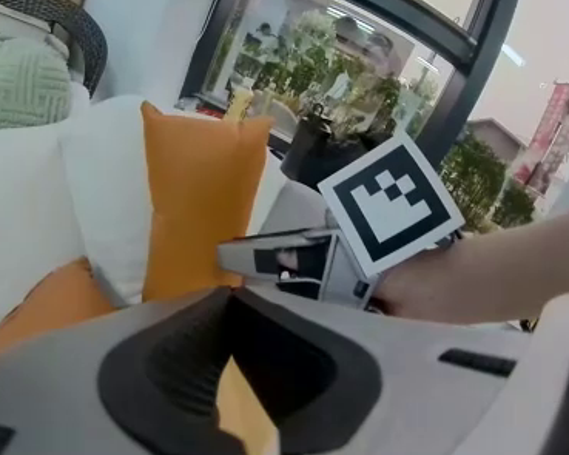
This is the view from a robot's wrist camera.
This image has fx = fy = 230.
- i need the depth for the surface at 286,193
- Roughly 51.6 centimeters.
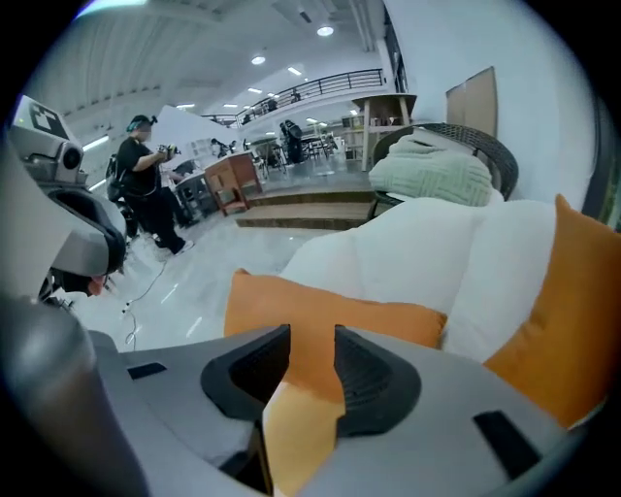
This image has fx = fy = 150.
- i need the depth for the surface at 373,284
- Roughly 27.3 centimeters.
